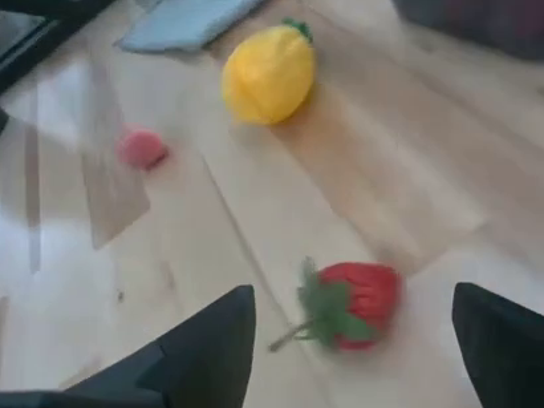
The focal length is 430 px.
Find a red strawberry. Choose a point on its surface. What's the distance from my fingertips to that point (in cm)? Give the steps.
Where the fingertips would meet: pixel (356, 300), depth ≈ 10.9 cm
Red strawberry: pixel (349, 294), depth ≈ 15.8 cm
Forward = object depth − fingertip depth = 15.8 − 10.9 = 4.9 cm
Right of the fingertips ≈ 0.2 cm
Down from the fingertips ≈ 0.6 cm
Straight-line distance = √(forward² + right² + down²) = √(4.9² + 0.2² + 0.6²) = 4.9 cm
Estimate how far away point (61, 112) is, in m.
0.416
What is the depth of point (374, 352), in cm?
15.8
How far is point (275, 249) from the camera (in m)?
0.206
